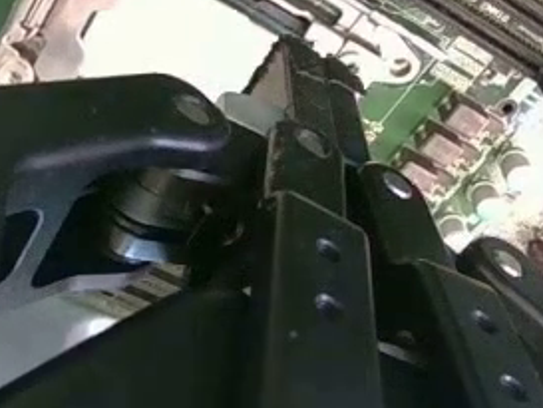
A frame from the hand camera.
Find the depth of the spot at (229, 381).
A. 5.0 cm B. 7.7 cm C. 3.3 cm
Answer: B
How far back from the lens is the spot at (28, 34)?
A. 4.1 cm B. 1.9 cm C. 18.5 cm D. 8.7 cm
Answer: C
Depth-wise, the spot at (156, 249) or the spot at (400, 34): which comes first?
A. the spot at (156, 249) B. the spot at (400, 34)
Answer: A
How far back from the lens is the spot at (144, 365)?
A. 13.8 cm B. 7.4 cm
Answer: B
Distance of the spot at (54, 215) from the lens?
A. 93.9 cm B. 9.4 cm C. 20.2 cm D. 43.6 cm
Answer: B
